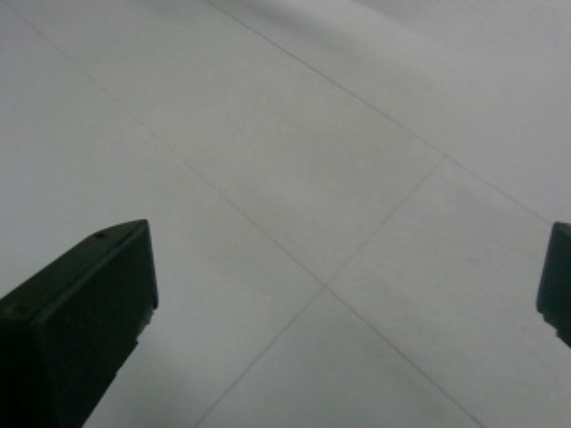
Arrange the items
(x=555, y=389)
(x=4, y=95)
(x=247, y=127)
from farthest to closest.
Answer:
1. (x=4, y=95)
2. (x=247, y=127)
3. (x=555, y=389)

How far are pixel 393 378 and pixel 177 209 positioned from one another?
127 millimetres

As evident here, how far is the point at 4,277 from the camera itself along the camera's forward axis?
190 mm

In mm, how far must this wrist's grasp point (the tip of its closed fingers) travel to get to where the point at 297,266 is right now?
70

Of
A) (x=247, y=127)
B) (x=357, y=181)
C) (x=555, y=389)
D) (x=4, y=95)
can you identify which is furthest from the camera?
(x=4, y=95)

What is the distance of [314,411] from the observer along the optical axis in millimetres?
153

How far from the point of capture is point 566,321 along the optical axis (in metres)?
0.081

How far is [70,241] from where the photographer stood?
19.4cm

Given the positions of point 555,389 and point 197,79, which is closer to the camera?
point 555,389

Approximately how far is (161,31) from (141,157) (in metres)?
0.097

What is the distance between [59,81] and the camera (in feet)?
0.794

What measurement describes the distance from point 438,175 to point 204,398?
14.8 cm

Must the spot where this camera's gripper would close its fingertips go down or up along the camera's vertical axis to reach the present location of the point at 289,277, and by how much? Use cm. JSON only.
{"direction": "down", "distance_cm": 2.2}

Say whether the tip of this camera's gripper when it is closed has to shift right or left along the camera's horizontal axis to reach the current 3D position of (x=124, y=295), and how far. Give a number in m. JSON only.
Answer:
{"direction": "left", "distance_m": 0.048}

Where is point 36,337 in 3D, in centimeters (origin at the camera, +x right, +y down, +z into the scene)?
(-3.5, 1.7, 5.6)

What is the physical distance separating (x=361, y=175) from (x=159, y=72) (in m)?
0.139

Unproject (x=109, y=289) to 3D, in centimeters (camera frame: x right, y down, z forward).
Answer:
(-3.2, 1.4, 7.3)

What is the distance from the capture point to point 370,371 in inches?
6.16

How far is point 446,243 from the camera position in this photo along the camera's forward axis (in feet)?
0.576

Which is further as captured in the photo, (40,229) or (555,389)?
(40,229)

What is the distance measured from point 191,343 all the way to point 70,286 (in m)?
0.114

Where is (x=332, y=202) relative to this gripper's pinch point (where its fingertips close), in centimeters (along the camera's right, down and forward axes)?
(0.8, -1.2, 7.9)

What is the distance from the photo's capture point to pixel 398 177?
0.193 meters

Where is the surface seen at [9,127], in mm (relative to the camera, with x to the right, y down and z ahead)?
(-156, -49, 229)

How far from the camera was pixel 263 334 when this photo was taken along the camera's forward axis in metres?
0.167

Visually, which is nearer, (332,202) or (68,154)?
(332,202)

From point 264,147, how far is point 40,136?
0.419 ft
